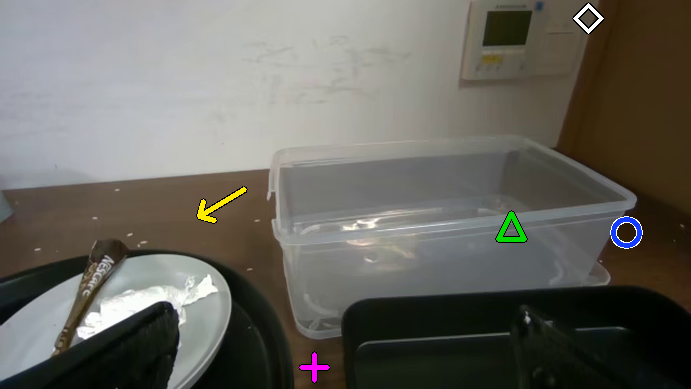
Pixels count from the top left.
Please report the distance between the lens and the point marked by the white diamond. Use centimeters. That's 58.6 centimeters.
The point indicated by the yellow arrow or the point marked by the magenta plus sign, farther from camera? The point indicated by the yellow arrow is more distant.
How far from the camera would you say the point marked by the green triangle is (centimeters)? 28.3 centimeters from the camera.
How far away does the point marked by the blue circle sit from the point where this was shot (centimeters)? It's roughly 46.0 centimeters from the lens.
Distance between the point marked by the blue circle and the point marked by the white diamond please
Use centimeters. I'd say 37.1 centimeters.
